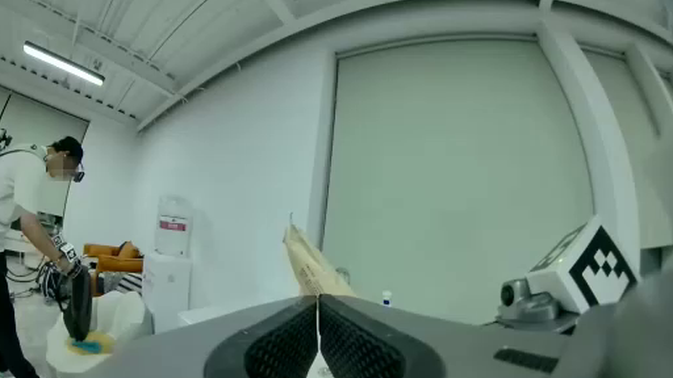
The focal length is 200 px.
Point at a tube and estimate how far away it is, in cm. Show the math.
Position in the image: (308, 264)
Opposite edges: (298, 281), (324, 257)
Size in the image = sqrt((324 - 298)**2 + (281 - 257)**2) = 35 px
Actual size ~ 3.2 cm
Depth = focal length * actual size / size in the image = 200 * 3.2 / 35 = 18.3 cm
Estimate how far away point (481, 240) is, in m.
0.768
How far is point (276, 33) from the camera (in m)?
1.277
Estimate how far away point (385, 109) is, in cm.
112.7
